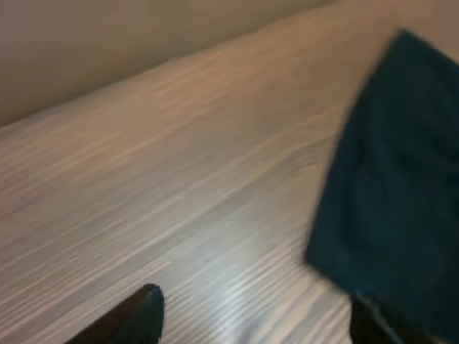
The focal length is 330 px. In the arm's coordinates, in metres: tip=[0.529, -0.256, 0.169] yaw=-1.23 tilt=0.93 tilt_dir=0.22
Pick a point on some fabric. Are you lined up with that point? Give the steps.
Fabric: pixel (448, 231)
Where the gripper would land, going straight down: (219, 332)
Error right in the picture ≈ 0.209 m
Error up in the picture ≈ 0.090 m
Picture right, in the arm's axes = (cos(yaw), sin(yaw)) = (cos(-1.23), sin(-1.23)) = (0.334, -0.942)
Picture up, in the arm's axes = (-sin(yaw), cos(yaw)) = (0.942, 0.334)
Move = error right × picture right + error up × picture up = 0.209 × (0.334, -0.942) + 0.090 × (0.942, 0.334) = (0.155, -0.167) m
New position = tip + move = (0.529, -0.256) + (0.155, -0.167) = (0.684, -0.423) m
Length of the move = √(0.155² + (-0.167)²) = 0.228 m
Lined up (within 0.02 m)? 0.228 ≥ 0.02, so no
